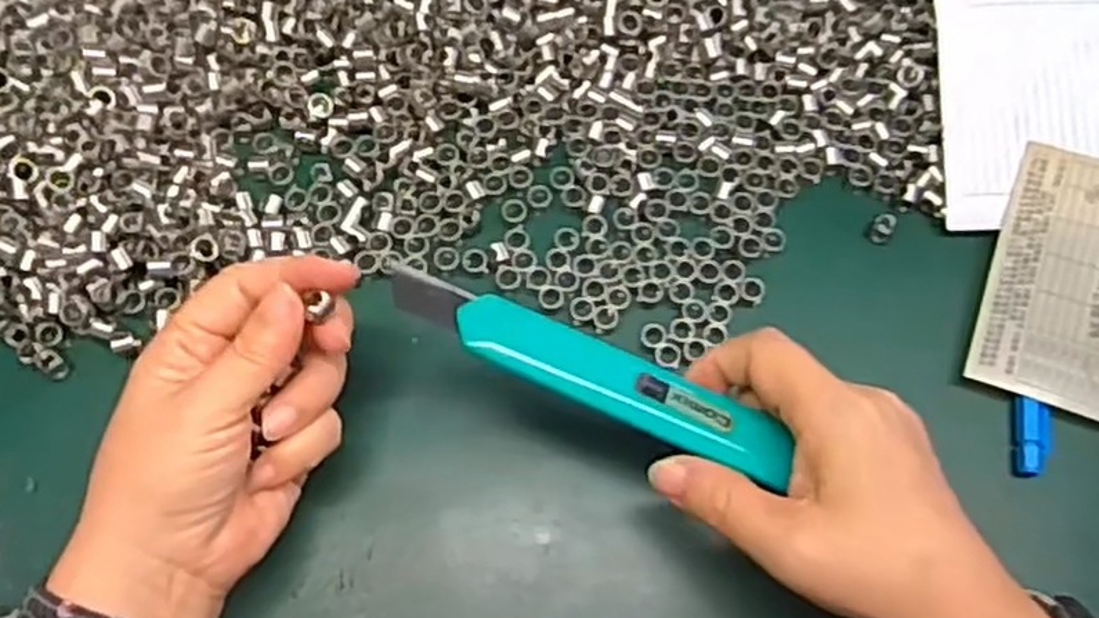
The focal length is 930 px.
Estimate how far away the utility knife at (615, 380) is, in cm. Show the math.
Opposite edges: (391, 285), (793, 462)
Actual size parallel to the image plane ~ 14.5 cm
Size in the image = sqrt((793 - 391)**2 + (462 - 285)**2) = 439 px
Depth = focal length * actual size / size in the image = 930 * 14.5 / 439 = 30.7 cm
